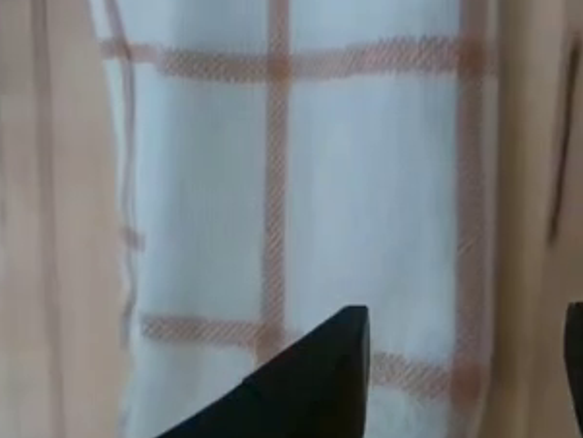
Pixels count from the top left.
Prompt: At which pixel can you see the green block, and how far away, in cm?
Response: This photo doesn't show any green block.

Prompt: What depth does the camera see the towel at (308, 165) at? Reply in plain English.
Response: Measured from the camera, the towel at (308, 165) is 15.6 centimeters away.

